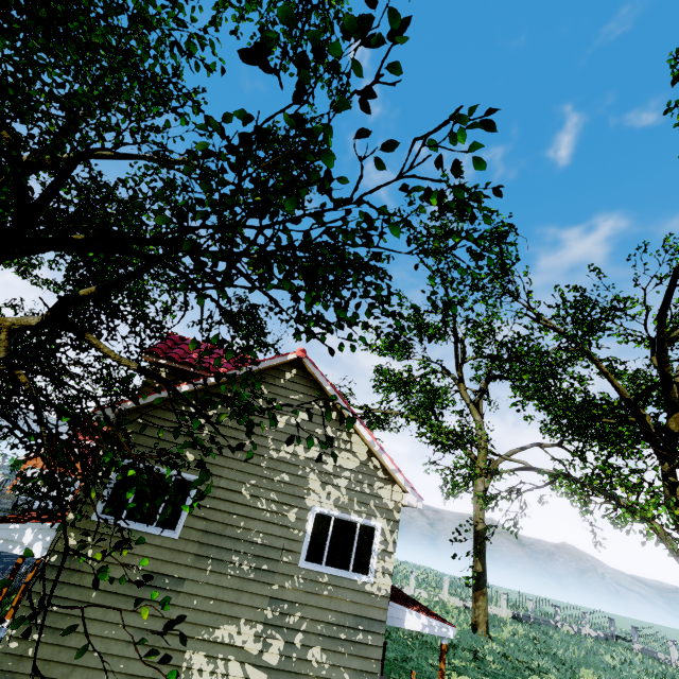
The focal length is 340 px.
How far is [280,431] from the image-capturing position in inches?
380

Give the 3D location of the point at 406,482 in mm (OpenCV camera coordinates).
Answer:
(1925, 4078, 9703)

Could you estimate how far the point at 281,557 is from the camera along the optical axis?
8484mm

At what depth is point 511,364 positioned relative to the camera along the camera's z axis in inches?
1112

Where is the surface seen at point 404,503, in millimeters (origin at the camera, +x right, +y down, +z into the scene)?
(1835, 4609, 9547)

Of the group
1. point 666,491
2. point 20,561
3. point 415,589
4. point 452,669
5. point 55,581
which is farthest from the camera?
point 415,589

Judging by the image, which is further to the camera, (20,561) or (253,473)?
(20,561)

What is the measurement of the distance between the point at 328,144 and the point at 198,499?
106 inches

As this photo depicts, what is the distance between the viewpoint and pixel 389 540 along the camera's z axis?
365 inches

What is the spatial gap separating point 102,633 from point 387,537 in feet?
22.0

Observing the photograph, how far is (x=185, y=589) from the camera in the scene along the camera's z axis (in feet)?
25.5

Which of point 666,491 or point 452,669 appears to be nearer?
point 666,491

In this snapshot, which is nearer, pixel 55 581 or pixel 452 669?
pixel 55 581

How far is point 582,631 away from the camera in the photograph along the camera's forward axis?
33219mm

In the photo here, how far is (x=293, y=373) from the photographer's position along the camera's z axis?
10.4 m

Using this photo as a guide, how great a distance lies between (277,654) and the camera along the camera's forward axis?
25.4 feet

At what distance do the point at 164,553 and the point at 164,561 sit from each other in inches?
6.8

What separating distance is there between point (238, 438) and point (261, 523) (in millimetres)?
2224

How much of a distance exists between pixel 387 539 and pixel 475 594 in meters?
21.5

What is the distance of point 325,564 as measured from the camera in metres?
8.70

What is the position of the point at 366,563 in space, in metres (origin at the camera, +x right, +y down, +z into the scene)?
(0.71, 5.91, 8.95)

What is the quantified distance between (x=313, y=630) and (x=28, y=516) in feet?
25.9

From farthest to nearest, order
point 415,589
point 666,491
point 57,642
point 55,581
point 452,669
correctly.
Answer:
point 415,589
point 452,669
point 666,491
point 57,642
point 55,581
